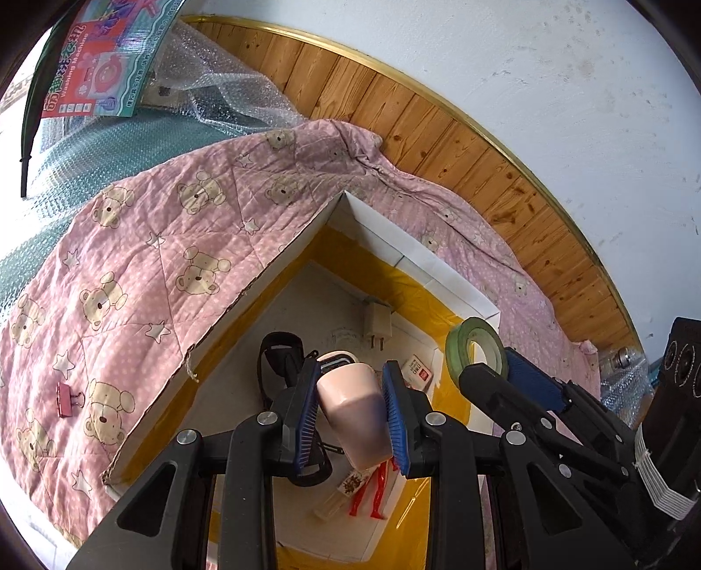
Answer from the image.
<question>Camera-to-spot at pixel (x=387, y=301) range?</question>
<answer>~33.4 cm</answer>
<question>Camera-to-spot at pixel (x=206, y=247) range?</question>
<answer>~28.8 cm</answer>
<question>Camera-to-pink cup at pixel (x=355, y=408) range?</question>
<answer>~9.6 cm</answer>
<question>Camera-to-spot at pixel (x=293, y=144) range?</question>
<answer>~42.4 cm</answer>
